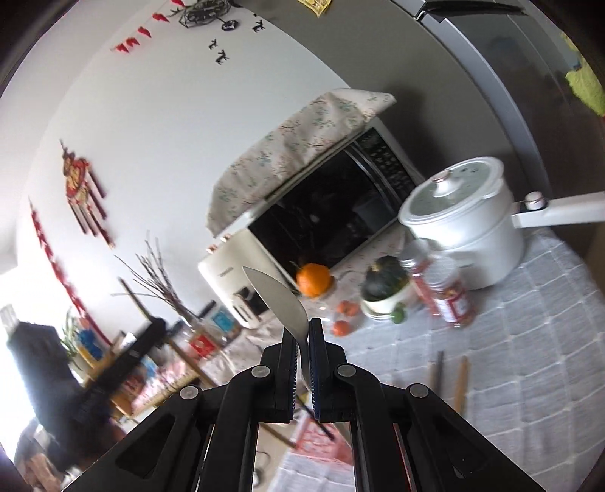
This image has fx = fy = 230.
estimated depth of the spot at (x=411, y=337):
15.5 inches.
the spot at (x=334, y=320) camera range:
22.6 inches.
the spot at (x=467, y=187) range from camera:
11.9 inches.
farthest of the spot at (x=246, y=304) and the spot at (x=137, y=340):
The spot at (x=246, y=304).
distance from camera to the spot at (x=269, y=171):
21.3 inches.
